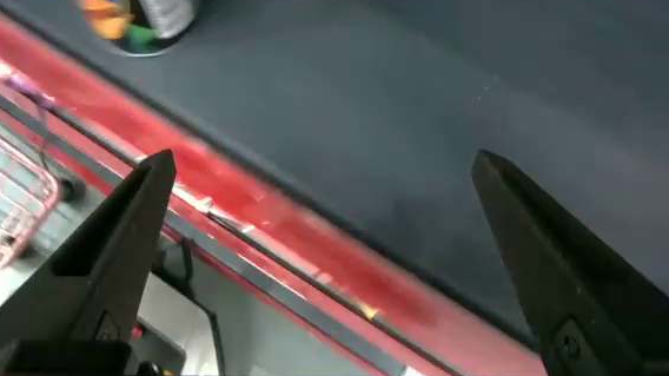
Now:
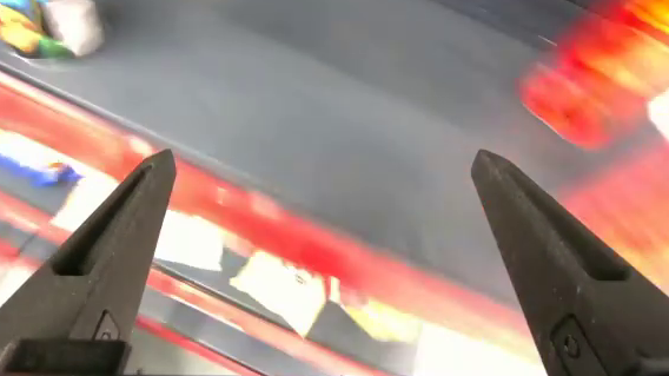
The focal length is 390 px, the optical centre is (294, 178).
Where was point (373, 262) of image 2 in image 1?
[484, 357]
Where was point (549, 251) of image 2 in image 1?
on the gripper
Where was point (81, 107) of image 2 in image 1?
[160, 107]
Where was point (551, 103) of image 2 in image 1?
out of view
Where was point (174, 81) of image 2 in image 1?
[267, 80]
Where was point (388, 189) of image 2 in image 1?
hidden
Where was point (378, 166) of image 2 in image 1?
hidden
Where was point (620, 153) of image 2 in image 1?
out of view
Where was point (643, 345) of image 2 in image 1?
on the gripper
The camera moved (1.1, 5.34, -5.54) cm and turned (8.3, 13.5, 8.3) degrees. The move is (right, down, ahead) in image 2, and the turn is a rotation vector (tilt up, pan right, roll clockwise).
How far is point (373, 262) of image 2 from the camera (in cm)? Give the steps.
Same point in image 1: (484, 357)
Lens distortion: small
With the camera's turn undone = (484, 357) rotated by (-8.3, -13.5, -8.3) degrees = (416, 387)
Disparity in y = 387 − 262 = 125 px
Pixels from centre = 387 − 178 = 209 px
Depth = (focal length × move down − pixels from centre × move ahead) ÷ disparity = (390 × 5.34 − 209 × (-5.54)) ÷ 125 = (2082.6 − (-1157.86)) ÷ 125 = 3240.46 ÷ 125 = 25.9 cm
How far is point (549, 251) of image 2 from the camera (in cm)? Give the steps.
Same point in image 1: it moves with the camera, so can't triangulate
Depth ≈ 8.8 cm
